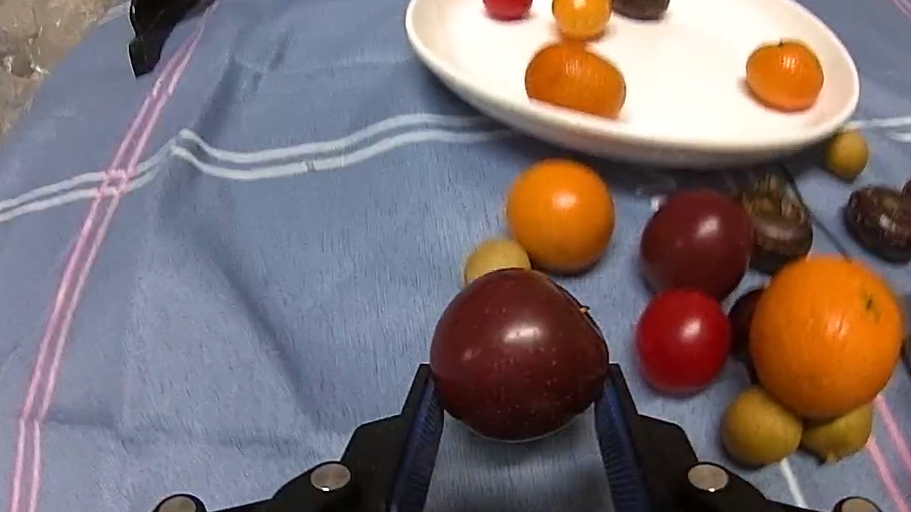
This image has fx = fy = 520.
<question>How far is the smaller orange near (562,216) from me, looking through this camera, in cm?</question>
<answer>It's about 16.9 cm away.</answer>
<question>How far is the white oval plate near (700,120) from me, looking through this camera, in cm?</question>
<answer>It's about 24.1 cm away.</answer>
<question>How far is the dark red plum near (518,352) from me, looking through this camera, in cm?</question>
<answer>It's about 9.7 cm away.</answer>
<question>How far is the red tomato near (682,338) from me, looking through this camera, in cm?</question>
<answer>It's about 14.3 cm away.</answer>
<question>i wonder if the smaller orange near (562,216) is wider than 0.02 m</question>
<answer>yes</answer>
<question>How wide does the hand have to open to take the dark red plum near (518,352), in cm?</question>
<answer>It's about 3.6 cm across.</answer>
